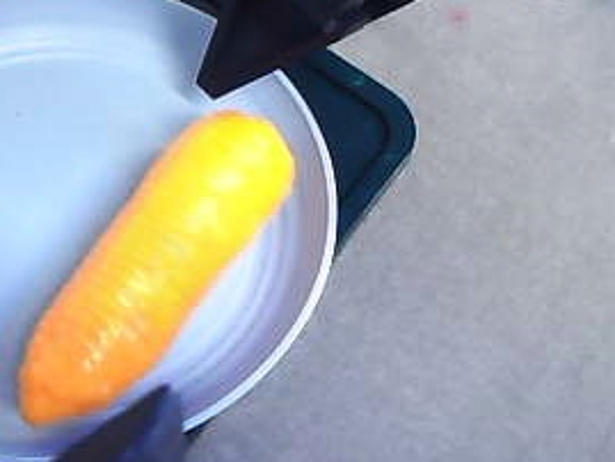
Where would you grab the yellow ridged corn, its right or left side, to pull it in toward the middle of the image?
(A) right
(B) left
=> A
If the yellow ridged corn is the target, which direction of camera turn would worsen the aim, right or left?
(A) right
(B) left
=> A
